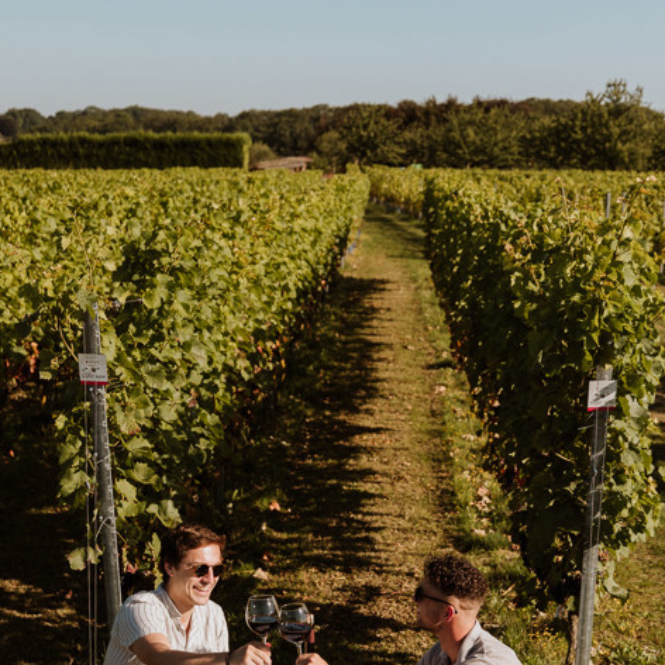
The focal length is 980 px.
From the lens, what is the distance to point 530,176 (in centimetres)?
3150

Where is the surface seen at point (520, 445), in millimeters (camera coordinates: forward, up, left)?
(5747, -669, -1109)

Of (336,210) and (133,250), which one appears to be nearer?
(133,250)

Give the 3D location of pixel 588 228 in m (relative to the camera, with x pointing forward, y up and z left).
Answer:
(5.60, 0.60, -1.47)

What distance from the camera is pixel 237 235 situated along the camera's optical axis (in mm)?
8390

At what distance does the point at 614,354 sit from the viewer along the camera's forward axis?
16.4 ft

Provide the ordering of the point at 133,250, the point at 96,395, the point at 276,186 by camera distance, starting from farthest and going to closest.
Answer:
the point at 276,186, the point at 133,250, the point at 96,395

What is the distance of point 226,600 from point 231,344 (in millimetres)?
1873

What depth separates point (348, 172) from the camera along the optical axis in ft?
127

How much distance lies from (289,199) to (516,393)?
715 centimetres

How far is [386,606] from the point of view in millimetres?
6118

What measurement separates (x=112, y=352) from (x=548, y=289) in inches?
93.6

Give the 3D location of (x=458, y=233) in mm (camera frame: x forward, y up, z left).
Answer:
(11117, 1125, -1430)

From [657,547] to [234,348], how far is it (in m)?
3.42

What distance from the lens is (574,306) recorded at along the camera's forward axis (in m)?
5.11

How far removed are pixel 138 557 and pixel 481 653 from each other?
10.1ft

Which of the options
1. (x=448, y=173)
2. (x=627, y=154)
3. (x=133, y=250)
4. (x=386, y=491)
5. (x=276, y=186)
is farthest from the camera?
(x=627, y=154)

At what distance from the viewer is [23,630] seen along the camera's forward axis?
5963 millimetres

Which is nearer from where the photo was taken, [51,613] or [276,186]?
[51,613]

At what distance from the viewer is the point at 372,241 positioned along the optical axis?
3116cm

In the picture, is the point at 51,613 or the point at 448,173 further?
the point at 448,173

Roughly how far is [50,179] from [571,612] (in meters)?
22.2

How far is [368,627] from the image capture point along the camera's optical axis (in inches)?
229
